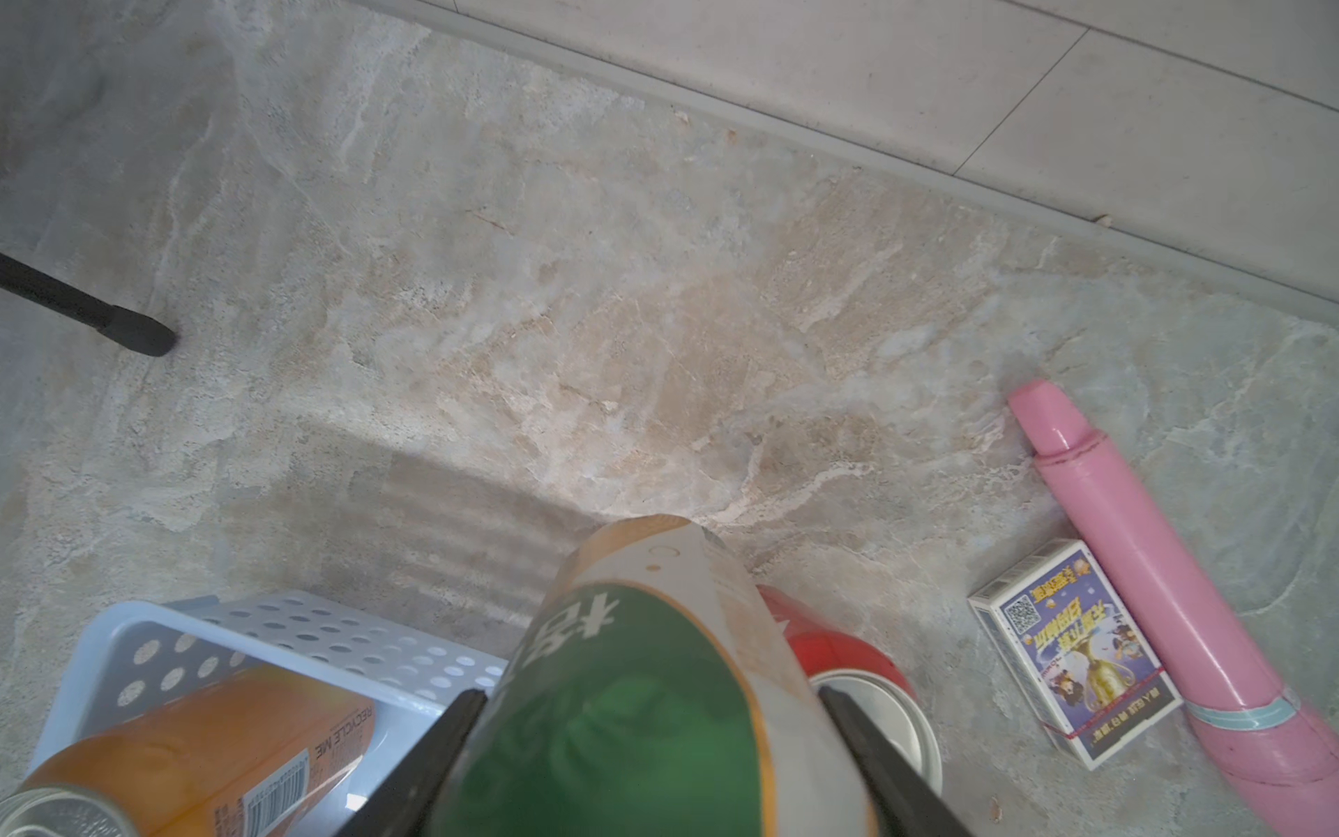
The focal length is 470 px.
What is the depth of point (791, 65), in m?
0.237
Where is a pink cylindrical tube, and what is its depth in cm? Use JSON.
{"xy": [1159, 580], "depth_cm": 23.2}
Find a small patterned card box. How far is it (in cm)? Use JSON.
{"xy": [1072, 651], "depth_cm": 23.6}
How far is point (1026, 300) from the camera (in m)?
0.278
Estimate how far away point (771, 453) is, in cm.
26.5
